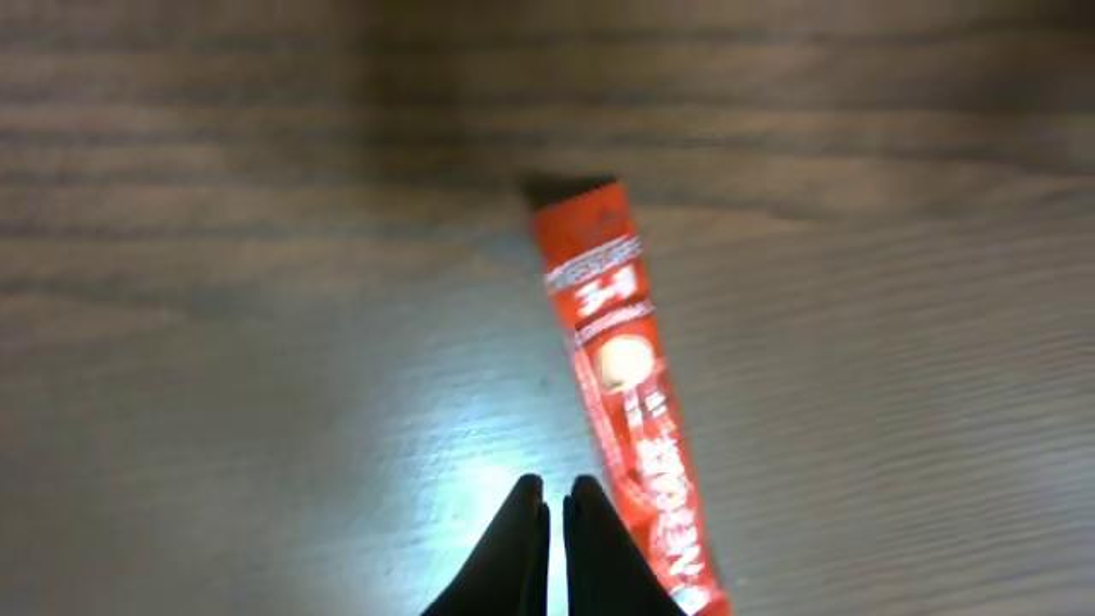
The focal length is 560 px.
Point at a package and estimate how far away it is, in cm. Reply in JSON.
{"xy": [594, 279], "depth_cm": 15.5}
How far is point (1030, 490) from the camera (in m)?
0.211
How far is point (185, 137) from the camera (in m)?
0.143
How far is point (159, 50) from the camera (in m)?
0.139
